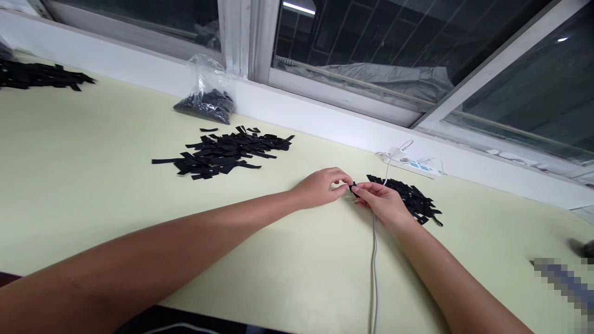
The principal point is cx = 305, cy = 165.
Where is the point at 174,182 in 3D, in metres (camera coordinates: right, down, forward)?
(-0.240, 0.042, 0.272)

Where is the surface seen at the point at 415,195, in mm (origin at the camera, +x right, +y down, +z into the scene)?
(298, 110, 402)

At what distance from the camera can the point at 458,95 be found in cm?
46.8

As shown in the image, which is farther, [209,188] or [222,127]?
[222,127]

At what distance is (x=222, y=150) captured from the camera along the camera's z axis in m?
0.35

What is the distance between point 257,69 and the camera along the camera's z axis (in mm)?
557

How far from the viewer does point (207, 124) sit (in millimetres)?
458

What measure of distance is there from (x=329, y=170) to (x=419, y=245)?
215mm

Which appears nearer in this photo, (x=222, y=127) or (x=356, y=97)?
(x=222, y=127)

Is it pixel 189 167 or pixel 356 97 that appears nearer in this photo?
pixel 189 167

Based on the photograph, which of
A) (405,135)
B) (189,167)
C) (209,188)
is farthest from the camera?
(405,135)

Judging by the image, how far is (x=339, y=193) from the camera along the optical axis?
0.961 feet

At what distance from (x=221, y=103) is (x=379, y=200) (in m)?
0.59

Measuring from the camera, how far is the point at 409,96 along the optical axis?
2.231ft

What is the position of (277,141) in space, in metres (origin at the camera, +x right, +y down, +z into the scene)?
(-0.090, -0.102, 0.480)

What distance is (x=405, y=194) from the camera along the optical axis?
1.307 feet

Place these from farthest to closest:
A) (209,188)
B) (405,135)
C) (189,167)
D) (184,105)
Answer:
(405,135) > (184,105) > (189,167) > (209,188)

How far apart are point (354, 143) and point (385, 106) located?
23.0 centimetres

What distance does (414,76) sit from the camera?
620 millimetres

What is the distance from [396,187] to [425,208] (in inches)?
3.92

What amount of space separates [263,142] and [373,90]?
2.027 feet

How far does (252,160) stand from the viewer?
38.0cm

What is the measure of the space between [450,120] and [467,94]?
124mm
